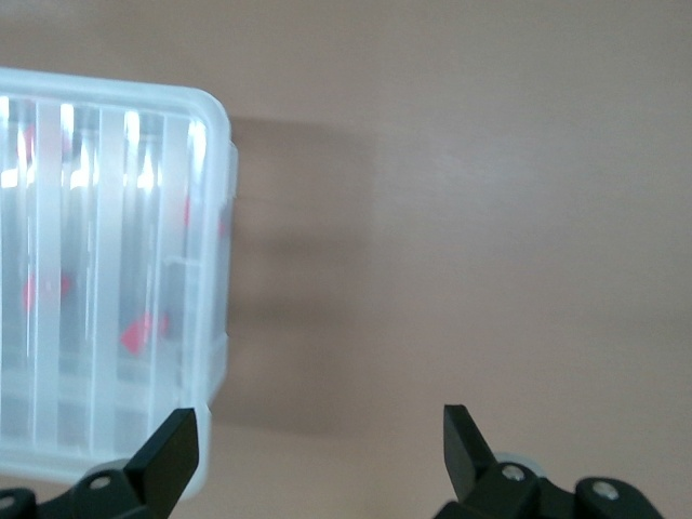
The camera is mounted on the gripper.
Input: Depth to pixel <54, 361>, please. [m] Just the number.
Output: 0.446
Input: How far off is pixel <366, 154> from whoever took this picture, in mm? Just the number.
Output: 530
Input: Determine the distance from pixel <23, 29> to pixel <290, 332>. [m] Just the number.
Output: 0.514
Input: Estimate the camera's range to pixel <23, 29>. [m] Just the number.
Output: 0.527
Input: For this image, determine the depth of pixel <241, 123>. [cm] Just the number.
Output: 52.9
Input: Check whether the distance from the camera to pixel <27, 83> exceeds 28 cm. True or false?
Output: True
